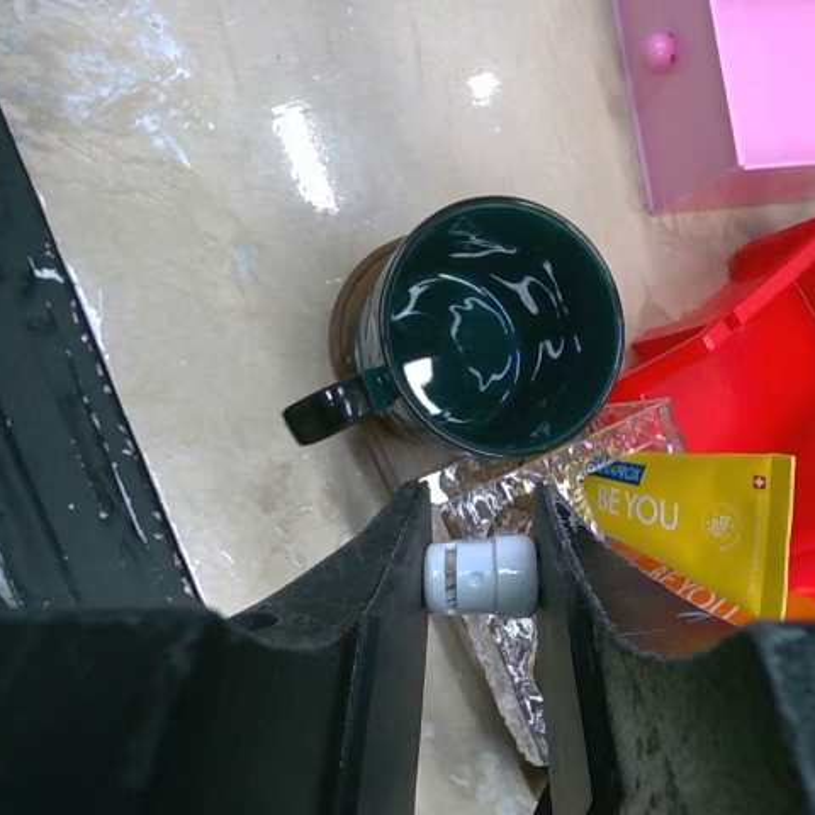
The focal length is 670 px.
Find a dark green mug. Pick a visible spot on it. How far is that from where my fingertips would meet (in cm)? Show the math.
Where the fingertips would meet: pixel (482, 498), depth ≈ 14.9 cm
Dark green mug: pixel (488, 347), depth ≈ 30.0 cm
Ahead = object depth − fingertip depth = 30.0 − 14.9 = 15.1 cm
Right of the fingertips ≈ 0.1 cm
Down from the fingertips ≈ -4.9 cm
Total distance = √(ahead² + right² + down²) = √(15.1² + 0.1² + (-4.9)²) = 15.9 cm
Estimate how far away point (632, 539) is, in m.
0.226
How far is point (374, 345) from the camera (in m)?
0.216
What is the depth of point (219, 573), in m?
0.294
